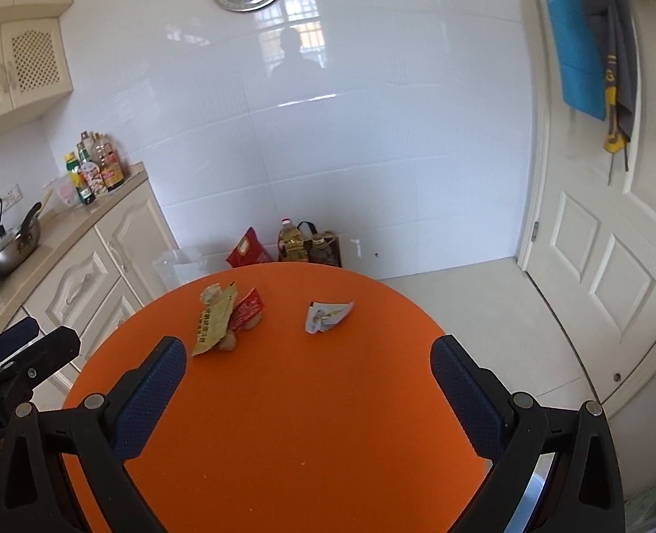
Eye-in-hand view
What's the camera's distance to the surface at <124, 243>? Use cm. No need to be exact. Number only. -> 95
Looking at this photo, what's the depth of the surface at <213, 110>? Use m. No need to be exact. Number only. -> 0.97
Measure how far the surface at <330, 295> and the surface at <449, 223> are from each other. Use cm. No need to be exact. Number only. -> 109
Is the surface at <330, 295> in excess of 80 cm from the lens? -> no
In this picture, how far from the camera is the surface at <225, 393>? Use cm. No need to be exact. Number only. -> 32
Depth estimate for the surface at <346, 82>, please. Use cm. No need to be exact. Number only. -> 94
